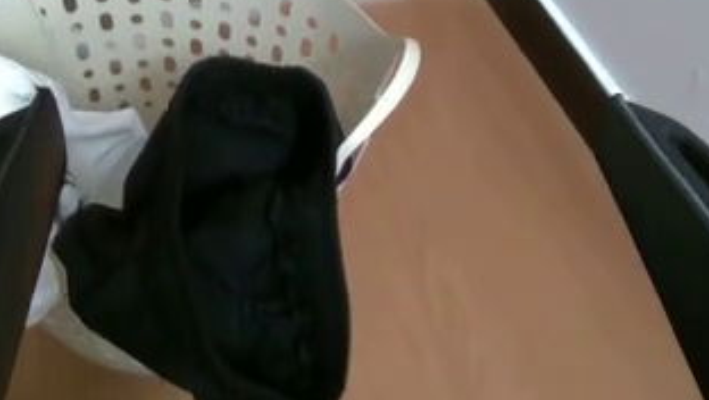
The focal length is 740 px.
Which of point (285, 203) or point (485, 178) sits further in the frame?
point (485, 178)

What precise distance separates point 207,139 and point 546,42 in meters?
0.758

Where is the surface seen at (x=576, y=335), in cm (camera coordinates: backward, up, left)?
(-90.2, -15.6, -25.7)

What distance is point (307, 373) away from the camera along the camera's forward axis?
47.1cm

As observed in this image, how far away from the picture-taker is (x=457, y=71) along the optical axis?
113.2 centimetres

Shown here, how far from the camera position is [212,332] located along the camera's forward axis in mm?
456

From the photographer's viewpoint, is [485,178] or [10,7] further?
[485,178]

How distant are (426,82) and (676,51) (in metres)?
0.337

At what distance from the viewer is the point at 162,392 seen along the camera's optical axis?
798 millimetres

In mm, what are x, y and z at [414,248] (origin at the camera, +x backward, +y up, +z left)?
(-943, -60, -75)

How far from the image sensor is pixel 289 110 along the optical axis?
1.771ft

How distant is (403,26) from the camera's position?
1.175m

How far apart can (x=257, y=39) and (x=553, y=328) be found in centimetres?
47.9

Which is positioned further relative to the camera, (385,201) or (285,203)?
(385,201)

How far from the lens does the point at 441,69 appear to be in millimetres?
1131

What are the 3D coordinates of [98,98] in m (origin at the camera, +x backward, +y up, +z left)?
(-0.867, 0.122, 0.307)

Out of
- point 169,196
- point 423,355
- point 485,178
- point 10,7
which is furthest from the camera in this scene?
point 485,178

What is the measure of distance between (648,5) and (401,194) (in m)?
0.384

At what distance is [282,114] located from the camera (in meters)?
0.541

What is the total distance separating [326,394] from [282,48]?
0.441 meters

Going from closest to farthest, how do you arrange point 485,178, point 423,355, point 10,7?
1. point 10,7
2. point 423,355
3. point 485,178

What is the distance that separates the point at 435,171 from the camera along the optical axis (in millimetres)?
1018

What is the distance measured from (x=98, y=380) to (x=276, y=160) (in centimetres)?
40.0
